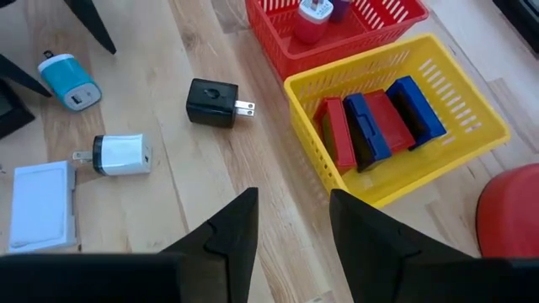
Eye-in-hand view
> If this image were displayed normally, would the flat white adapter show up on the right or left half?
left
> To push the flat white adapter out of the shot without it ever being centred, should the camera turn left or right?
right
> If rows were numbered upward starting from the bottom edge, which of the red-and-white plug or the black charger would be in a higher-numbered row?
the red-and-white plug
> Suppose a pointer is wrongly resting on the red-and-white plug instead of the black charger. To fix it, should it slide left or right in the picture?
left
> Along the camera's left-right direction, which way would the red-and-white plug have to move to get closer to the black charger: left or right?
left
